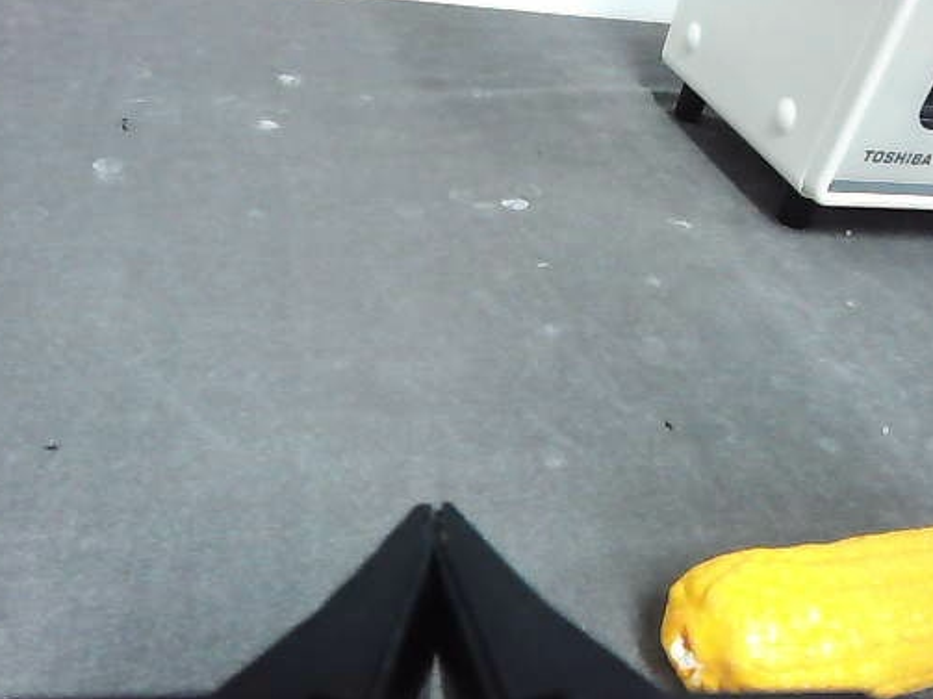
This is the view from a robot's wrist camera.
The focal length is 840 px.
Q: How far forward until the jaws are level with the oven at (828, 47), in centimeters? Format: JSON
A: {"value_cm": 34.8}
Q: What forward advance puts the fingertips level with the corn cob at (846, 612), in centimeters? Format: JSON
A: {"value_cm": 7.1}
Q: Point the gripper at the corn cob at (846, 612): going by the camera picture, up or down? Format: JSON
A: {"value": "down"}
Q: what's the side-to-side gap from the fingers to the oven at (828, 47)
Answer in centimeters. Format: JSON Use signs: + is right.
A: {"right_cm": 19.6}
Q: What's the horizontal offset of the corn cob at (846, 612) from the tool tip in this view, in centimeters? Format: JSON Count right as positive.
A: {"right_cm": 10.2}
